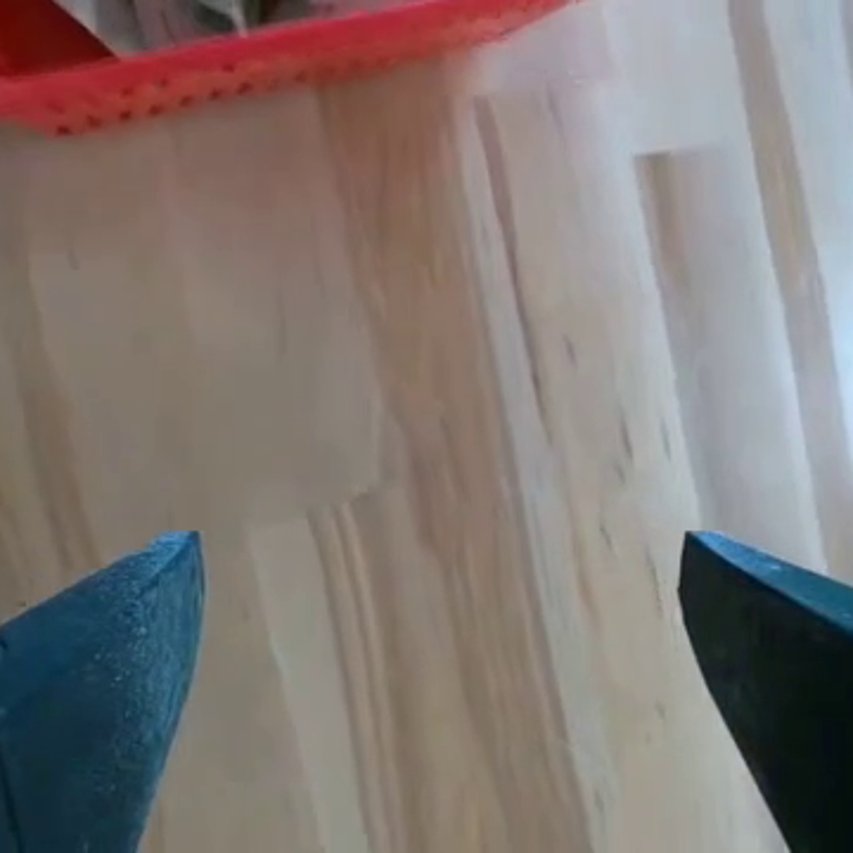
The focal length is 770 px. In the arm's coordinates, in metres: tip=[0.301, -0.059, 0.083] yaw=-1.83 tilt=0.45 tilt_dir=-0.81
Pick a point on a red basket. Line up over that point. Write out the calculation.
Red basket: pixel (43, 93)
Spot straight below the gripper: (329, 507)
Gap right in the picture ~ -0.061 m
Gap up in the picture ~ 0.078 m
Picture right, in the arm's axes = (cos(yaw), sin(yaw)) = (cos(-1.83), sin(-1.83)) = (-0.256, -0.967)
Picture up, in the arm's axes = (-sin(yaw), cos(yaw)) = (0.967, -0.256)
Move = gap right * picture right + gap up * picture up = -0.061 * (-0.256, -0.967) + 0.078 * (0.967, -0.256) = (0.091, 0.039) m
New position = tip + move = (0.301, -0.059) + (0.091, 0.039) = (0.392, -0.020) m
Length of the move = sqrt(0.091**2 + 0.039**2) = 0.099 m
Lined up already (within 0.02 m)? 0.099 >= 0.02, so no
